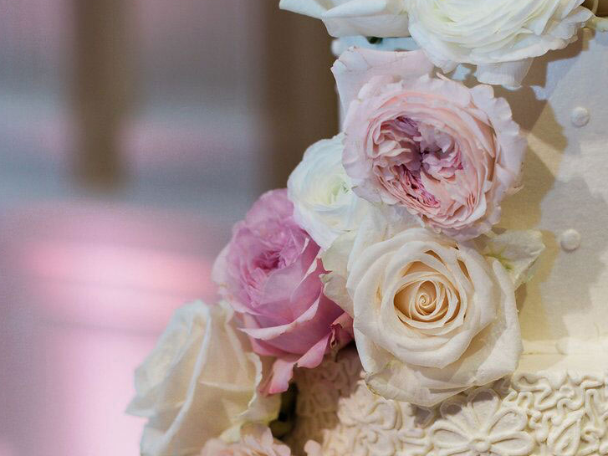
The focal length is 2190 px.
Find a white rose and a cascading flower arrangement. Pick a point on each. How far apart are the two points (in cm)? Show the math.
White rose: pixel (432, 307), depth ≈ 71.0 cm
Cascading flower arrangement: pixel (369, 275), depth ≈ 70.7 cm
Gap in the image plane ≈ 2.3 cm
Depth gap = 71.0 − 70.7 = 0.3 cm
Distance = √(gap in the image plane² + depth gap²) = √(2.3² + 0.3²) = 2.3 cm
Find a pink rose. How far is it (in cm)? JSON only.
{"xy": [278, 289], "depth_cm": 74.7}
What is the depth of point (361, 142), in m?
0.697
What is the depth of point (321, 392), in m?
0.783
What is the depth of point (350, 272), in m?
0.713
